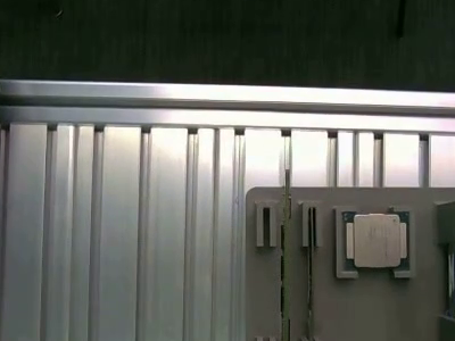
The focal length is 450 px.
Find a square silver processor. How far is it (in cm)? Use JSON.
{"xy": [375, 231], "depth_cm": 36.0}
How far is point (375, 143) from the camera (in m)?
0.39
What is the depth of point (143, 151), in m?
0.38
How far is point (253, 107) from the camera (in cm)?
38.8
